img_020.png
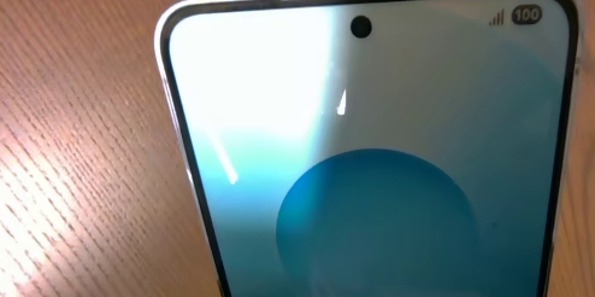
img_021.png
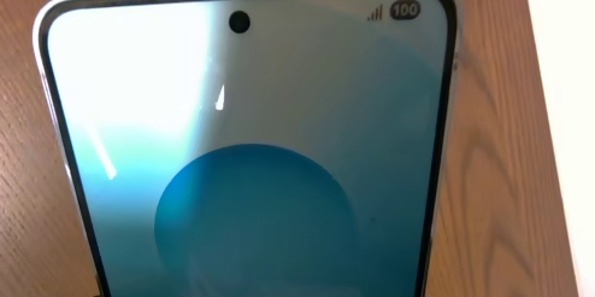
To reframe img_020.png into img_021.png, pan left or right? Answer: right
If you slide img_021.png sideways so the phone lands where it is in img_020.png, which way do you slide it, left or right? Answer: right
